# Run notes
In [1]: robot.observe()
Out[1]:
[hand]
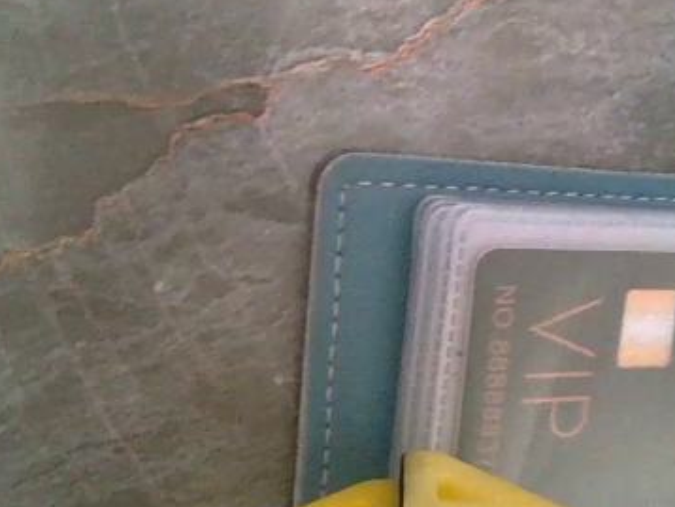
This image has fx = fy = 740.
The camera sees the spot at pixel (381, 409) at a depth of 0.10 m.
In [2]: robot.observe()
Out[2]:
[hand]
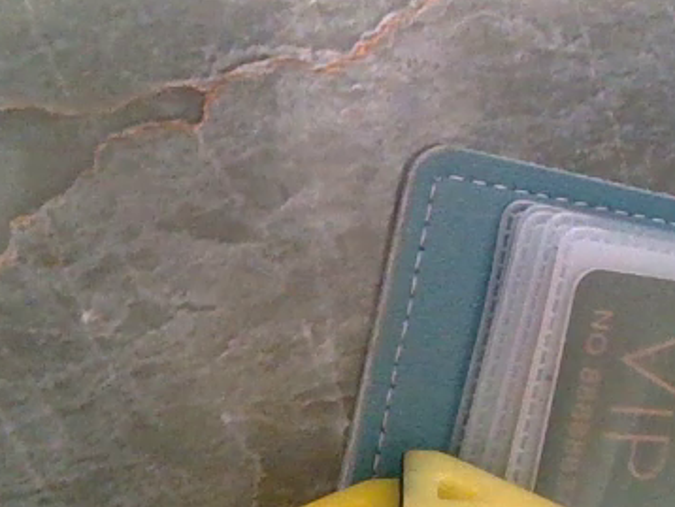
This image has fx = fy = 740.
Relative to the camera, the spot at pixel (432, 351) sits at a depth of 0.09 m.
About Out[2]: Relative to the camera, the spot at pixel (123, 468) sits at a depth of 0.09 m.
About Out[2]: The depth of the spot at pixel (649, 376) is 0.10 m.
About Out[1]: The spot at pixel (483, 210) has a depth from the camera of 0.09 m.
